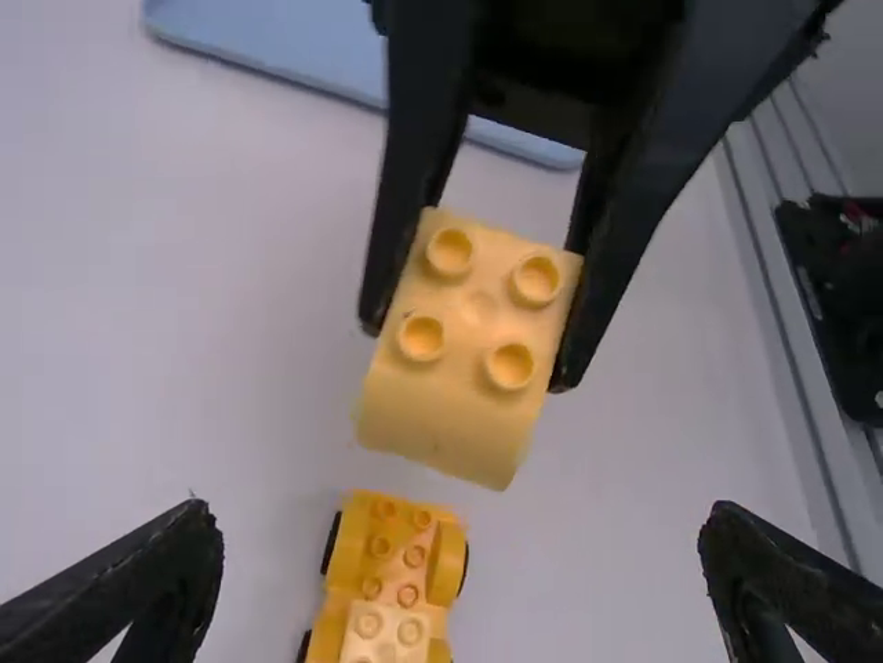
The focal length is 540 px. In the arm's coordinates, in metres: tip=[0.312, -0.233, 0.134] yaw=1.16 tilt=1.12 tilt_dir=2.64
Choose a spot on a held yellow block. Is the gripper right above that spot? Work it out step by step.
Held yellow block: at (462, 346)
Going straight down, the gripper lands at: (386, 641)
Offset right in the image ≈ -0.003 m
Offset up in the image ≈ 0.026 m
Image right, in the arm's axes = (cos(yaw), sin(yaw)) = (cos(1.16), sin(1.16)) = (0.399, 0.917)
Image up, in the arm's axes = (-sin(yaw), cos(yaw)) = (-0.917, 0.399)
Move = offset right × image right + offset up × image up = -0.003 × (0.399, 0.917) + 0.026 × (-0.917, 0.399) = (-0.025, 0.008) m
Goal = tip + move = (0.312, -0.233) + (-0.025, 0.008) = (0.287, -0.225) m
Distance to move = √((-0.025)² + 0.008²) = 0.026 m
Lined up (within 0.02 m)? 0.026 ≥ 0.02, so no
